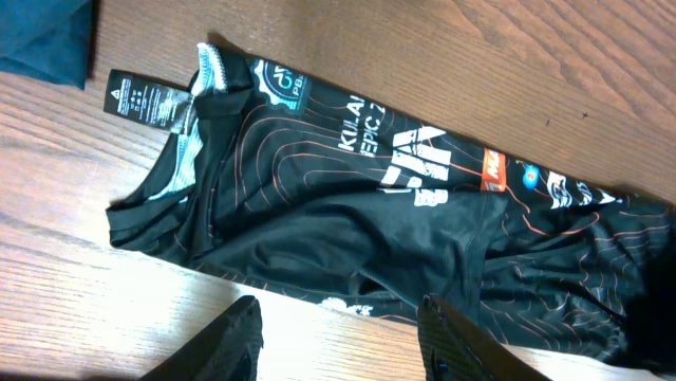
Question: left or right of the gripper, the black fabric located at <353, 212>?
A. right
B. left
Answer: A

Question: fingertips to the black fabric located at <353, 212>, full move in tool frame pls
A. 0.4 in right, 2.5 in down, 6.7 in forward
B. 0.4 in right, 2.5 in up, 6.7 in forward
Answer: A

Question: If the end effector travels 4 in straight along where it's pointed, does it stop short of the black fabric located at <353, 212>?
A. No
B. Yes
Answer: B

